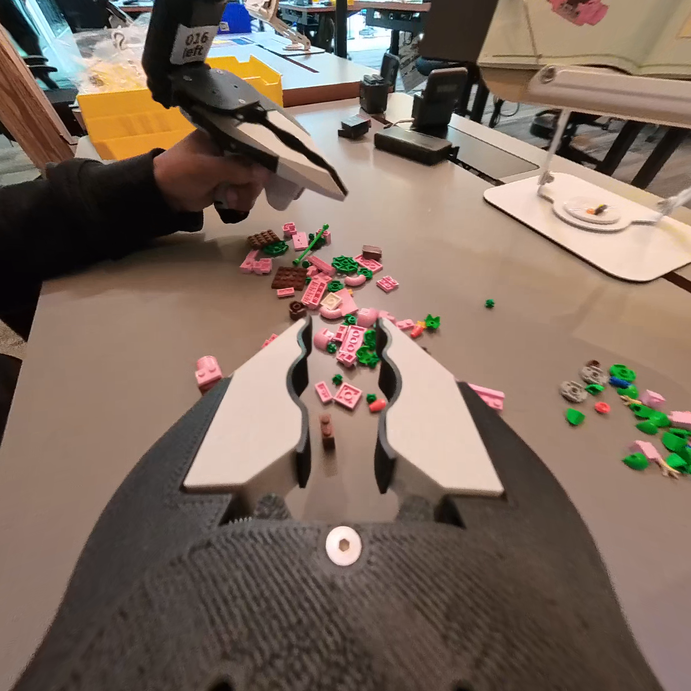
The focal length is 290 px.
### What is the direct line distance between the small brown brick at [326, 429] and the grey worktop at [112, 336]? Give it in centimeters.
About 21.8 cm.

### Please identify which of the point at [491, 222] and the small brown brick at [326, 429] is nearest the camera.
The small brown brick at [326, 429].

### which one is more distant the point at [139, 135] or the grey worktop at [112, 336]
The point at [139, 135].

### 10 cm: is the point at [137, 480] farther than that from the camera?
No.

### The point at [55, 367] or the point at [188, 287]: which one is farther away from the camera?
The point at [188, 287].

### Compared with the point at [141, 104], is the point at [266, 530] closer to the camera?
Yes.

